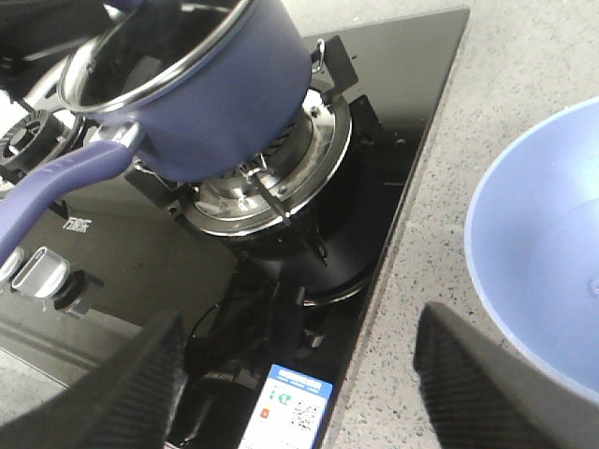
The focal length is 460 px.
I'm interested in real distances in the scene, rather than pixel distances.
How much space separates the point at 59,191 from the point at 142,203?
22.2 cm

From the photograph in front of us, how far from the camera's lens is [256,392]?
290 millimetres

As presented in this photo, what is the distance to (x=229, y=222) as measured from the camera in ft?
1.254

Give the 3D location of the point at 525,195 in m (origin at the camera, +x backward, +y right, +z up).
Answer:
(-0.256, 0.123, 0.010)

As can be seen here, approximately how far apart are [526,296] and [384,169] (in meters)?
0.142

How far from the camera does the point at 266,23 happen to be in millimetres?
293

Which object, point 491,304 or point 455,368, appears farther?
point 491,304

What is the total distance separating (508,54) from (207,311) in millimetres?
310

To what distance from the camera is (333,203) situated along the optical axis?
35.4 centimetres

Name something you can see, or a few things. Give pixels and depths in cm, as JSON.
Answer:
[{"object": "stove dial", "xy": [42, 271], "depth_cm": 43.8}, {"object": "long blue handle", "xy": [56, 182], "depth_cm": 25.7}, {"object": "pot", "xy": [234, 104], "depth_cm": 29.2}]

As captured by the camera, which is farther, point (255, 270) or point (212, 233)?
point (212, 233)

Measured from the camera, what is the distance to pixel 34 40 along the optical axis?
0.870 ft

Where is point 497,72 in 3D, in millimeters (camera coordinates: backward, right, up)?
(-360, 151, 111)

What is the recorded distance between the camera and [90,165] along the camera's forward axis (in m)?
0.265

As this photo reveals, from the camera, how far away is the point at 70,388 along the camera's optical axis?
0.254 ft

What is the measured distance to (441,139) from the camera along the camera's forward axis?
0.347 meters

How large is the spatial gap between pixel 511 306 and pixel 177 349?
7.02 inches

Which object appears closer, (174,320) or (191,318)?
(174,320)
